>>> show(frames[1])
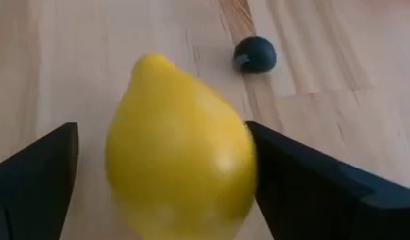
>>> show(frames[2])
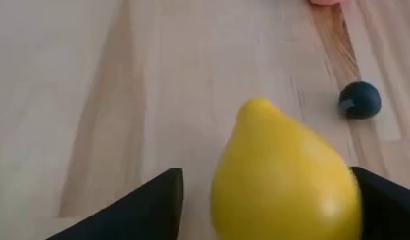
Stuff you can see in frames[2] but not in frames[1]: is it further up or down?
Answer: Up
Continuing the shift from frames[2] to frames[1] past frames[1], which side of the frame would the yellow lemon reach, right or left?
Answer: Left
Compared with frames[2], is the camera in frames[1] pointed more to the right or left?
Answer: Right
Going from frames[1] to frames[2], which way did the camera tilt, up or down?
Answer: Up
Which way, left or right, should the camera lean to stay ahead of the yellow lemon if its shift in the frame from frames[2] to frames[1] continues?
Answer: Left
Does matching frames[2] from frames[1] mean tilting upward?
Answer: Yes
